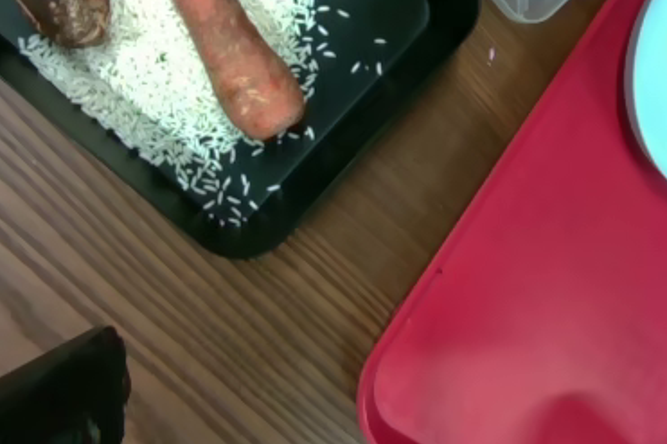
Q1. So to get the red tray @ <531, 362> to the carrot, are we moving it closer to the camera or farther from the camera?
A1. closer

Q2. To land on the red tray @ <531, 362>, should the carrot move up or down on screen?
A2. down

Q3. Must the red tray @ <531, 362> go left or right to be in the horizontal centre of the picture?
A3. left

